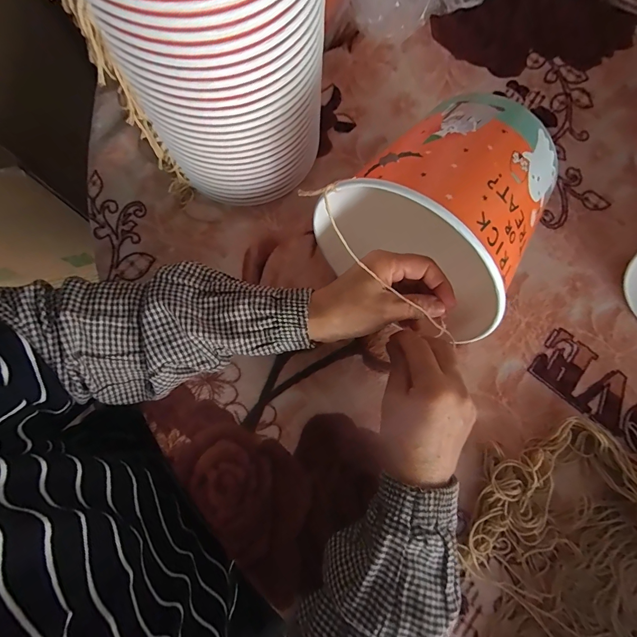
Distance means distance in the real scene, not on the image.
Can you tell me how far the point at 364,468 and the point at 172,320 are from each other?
0.212 meters

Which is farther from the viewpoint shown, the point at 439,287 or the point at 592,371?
the point at 592,371

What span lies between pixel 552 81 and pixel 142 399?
0.572 m

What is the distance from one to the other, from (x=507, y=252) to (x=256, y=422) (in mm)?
251

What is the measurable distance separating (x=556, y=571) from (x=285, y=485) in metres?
0.250

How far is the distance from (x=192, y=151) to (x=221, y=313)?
164mm

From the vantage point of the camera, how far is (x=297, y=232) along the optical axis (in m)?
0.373

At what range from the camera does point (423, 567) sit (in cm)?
23.8

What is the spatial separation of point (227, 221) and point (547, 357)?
1.162 ft

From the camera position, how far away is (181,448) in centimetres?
32.3

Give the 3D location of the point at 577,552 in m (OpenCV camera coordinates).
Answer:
(0.226, 0.204, 0.294)

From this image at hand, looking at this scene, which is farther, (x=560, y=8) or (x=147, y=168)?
(x=560, y=8)

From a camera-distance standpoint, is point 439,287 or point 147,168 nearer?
point 439,287

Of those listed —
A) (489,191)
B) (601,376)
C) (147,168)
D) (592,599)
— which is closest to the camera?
(489,191)

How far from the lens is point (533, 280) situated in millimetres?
362

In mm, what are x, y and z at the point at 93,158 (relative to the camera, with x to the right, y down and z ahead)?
(-238, -169, 384)

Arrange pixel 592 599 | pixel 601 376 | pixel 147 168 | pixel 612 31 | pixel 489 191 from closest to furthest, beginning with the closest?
pixel 489 191 → pixel 592 599 → pixel 601 376 → pixel 147 168 → pixel 612 31

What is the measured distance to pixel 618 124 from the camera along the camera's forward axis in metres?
0.404

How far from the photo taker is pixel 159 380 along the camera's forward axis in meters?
0.287

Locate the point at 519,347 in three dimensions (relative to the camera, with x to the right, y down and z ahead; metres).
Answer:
(0.202, 0.029, 0.347)

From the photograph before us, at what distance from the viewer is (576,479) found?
0.323 metres

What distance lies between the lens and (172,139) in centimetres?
31.7

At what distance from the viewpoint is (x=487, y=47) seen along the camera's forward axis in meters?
0.433
